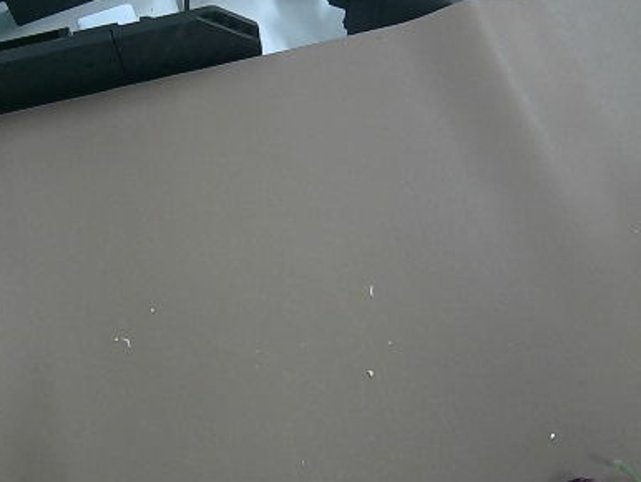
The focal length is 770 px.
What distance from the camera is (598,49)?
0.60m

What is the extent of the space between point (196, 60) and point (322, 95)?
3.94 inches

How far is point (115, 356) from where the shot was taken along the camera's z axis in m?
0.50

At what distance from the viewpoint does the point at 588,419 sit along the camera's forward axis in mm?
497

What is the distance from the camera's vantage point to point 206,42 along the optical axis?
564 mm

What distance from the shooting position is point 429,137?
0.57 metres

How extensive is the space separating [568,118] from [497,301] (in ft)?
0.51

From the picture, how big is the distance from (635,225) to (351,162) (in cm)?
20.3

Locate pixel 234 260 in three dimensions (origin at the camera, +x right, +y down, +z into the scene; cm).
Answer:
(-5.8, 1.3, 52.6)

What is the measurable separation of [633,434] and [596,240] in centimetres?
13.0

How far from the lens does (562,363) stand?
0.51 m

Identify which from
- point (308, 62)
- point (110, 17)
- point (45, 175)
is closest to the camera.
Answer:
point (45, 175)

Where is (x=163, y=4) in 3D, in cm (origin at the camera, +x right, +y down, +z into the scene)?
(-15.0, -22.7, 72.6)

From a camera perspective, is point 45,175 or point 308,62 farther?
point 308,62

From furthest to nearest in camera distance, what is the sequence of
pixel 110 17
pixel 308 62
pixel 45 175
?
pixel 110 17, pixel 308 62, pixel 45 175

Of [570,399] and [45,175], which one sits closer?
[570,399]

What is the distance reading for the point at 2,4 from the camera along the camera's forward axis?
711 millimetres

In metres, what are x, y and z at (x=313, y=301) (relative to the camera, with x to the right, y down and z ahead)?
(-0.005, 0.040, 0.518)

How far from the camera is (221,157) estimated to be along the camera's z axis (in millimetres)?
554

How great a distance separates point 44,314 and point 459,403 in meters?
0.28

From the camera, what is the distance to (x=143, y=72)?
0.57 m

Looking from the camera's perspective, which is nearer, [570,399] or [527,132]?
[570,399]

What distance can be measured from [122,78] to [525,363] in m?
0.35
